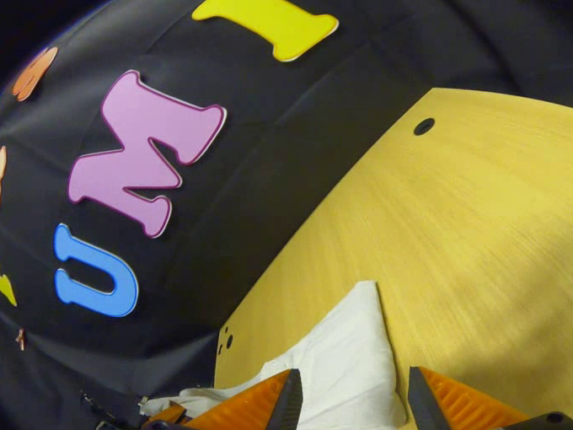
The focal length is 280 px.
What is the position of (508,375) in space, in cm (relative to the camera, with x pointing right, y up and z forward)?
(16.7, -13.7, 11.8)

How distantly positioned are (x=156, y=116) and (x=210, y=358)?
87.4 centimetres

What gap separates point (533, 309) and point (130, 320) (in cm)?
90.4

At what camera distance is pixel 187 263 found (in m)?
0.650

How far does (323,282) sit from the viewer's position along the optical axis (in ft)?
1.532

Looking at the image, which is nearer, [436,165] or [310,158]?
[436,165]

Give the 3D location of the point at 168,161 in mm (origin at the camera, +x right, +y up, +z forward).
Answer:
(-245, 130, 509)

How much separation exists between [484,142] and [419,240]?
0.197 m

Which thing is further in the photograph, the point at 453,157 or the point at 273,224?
the point at 273,224

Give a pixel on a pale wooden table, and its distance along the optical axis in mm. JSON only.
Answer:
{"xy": [543, 224], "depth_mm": 164}

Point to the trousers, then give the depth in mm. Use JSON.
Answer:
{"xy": [341, 375], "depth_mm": 244}

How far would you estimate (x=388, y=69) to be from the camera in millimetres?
519

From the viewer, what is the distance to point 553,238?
149 millimetres

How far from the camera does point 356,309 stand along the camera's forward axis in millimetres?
307

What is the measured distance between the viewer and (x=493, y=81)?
0.439 m

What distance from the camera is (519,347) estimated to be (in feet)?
0.414

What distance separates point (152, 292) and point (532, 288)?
31.06 inches

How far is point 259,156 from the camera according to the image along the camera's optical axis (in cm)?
56.8

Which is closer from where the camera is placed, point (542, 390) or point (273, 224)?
point (542, 390)
